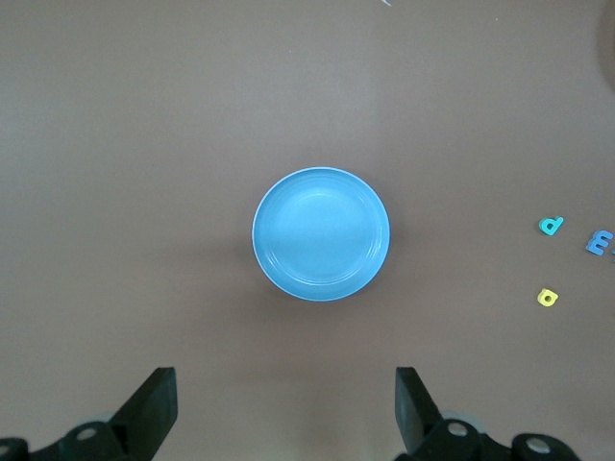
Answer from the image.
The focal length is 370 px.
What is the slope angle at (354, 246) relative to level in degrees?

5°

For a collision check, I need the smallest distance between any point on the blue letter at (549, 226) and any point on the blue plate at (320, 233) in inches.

9.1 inches

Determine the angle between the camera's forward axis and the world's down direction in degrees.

10°

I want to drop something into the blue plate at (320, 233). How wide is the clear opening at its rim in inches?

7.3 inches

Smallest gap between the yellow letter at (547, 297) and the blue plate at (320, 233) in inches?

10.2 inches

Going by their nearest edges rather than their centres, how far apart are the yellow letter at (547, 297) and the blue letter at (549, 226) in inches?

3.4 inches

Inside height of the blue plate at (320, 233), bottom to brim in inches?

0.7 inches

